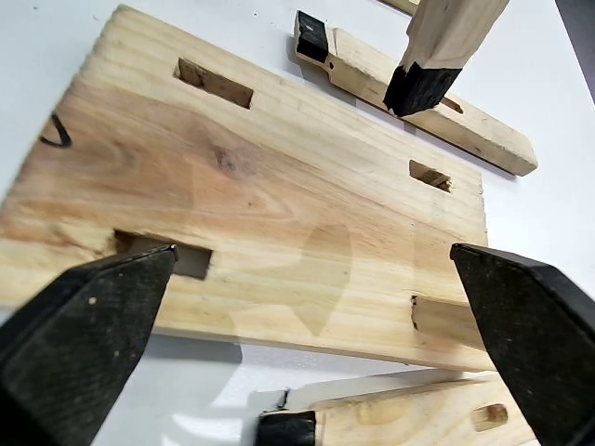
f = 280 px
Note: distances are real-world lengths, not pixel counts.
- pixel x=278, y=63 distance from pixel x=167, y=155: 5 inches
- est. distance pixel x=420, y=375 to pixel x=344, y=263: 4 inches
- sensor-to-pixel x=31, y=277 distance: 4 inches
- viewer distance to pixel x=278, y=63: 8 inches
